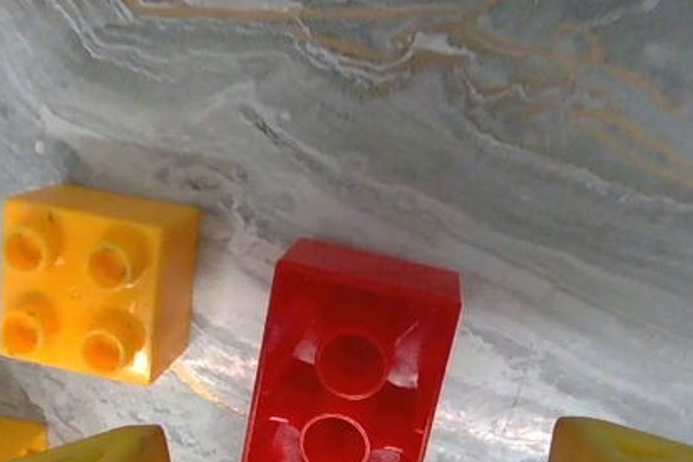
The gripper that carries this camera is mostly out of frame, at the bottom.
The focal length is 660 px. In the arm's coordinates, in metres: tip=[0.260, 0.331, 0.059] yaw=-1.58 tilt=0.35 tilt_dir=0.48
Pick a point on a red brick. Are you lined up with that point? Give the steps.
Red brick: at (343, 424)
Where the gripper would land: (379, 396)
Error right in the picture ≈ -0.006 m
Error up in the picture ≈ -0.005 m
Picture right, in the arm's axes = (cos(yaw), sin(yaw)) = (cos(-1.58), sin(-1.58)) = (-0.009, -1.000)
Picture up, in the arm's axes = (-sin(yaw), cos(yaw)) = (1.000, -0.009)
Move = error right · picture right + error up · picture up = -0.006 · (-0.009, -1.000) + (-0.005) · (1.000, -0.009) = (-0.005, 0.006) m
Goal = tip + move = (0.260, 0.331) + (-0.005, 0.006) = (0.255, 0.337) m
Distance to move = √((-0.005)² + 0.006²) = 0.008 m
Lined up (within 0.02 m)? 0.008 < 0.02, so yes
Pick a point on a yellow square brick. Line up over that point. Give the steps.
Yellow square brick: at (92, 282)
Where the gripper would land: (379, 396)
Error right in the picture ≈ -0.052 m
Error up in the picture ≈ 0.020 m
Picture right, in the arm's axes = (cos(yaw), sin(yaw)) = (cos(-1.58), sin(-1.58)) = (-0.009, -1.000)
Picture up, in the arm's axes = (-sin(yaw), cos(yaw)) = (1.000, -0.009)
Move = error right · picture right + error up · picture up = -0.052 · (-0.009, -1.000) + 0.020 · (1.000, -0.009) = (0.020, 0.052) m
Goal = tip + move = (0.260, 0.331) + (0.020, 0.052) = (0.280, 0.383) m
Distance to move = √(0.020² + 0.052²) = 0.056 m
Lined up before the move (within 0.02 m)? 0.056 ≥ 0.02, so no
